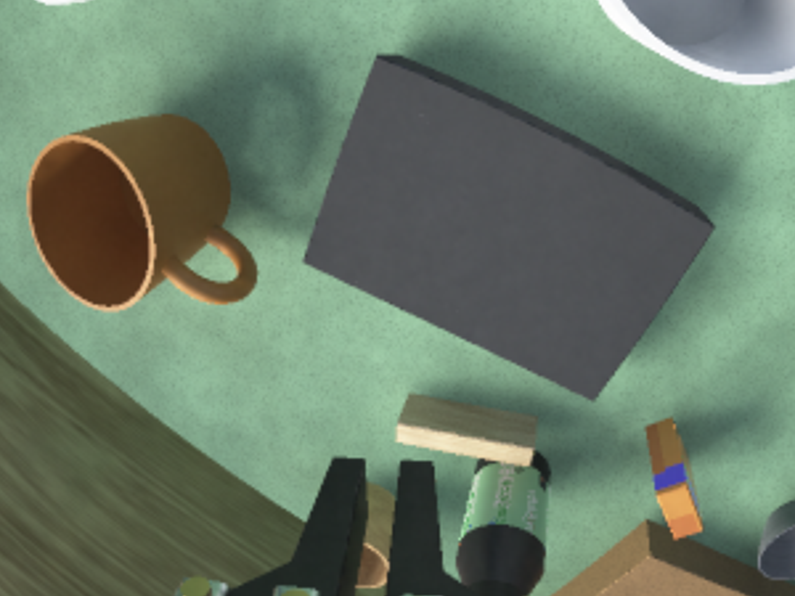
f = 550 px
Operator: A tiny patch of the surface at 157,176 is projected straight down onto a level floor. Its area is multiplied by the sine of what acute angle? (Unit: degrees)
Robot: About 1°.
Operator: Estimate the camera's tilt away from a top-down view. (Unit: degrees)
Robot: About 30°.
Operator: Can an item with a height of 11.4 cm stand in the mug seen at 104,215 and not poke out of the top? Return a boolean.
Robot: False
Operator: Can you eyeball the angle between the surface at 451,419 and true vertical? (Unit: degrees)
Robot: About 1°.
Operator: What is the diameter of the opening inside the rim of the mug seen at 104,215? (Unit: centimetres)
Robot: About 7.9 cm.
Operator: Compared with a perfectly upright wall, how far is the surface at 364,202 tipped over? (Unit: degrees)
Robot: About 90°.
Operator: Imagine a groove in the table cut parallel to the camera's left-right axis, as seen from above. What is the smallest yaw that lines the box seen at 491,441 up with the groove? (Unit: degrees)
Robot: About 3°.
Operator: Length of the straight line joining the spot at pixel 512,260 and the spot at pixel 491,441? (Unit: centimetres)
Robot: About 9.8 cm.
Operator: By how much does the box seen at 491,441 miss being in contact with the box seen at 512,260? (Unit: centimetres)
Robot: About 4.0 cm.
